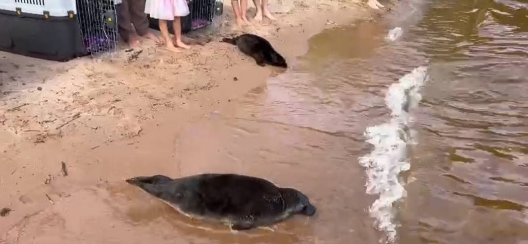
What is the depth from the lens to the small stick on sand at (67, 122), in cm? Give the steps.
Opposite edges: (55, 128), (80, 113)
True span across the view ≈ 26.3 cm
Span in pixels = √((80 - 55)² + (128 - 113)²) = 29 px
Focal length ≈ 500 px
Distance from the camera = focal length · true span / span in pixels = 500 · 26.3 / 29 = 453.4 cm
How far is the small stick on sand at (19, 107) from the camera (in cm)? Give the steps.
Opposite edges: (7, 111), (28, 103)
True span across the view ≈ 20.0 cm
Span in pixels = √((28 - 7)² + (111 - 103)²) = 22 px
Distance from the camera = focal length · true span / span in pixels = 500 · 20.0 / 22 = 454.5 cm
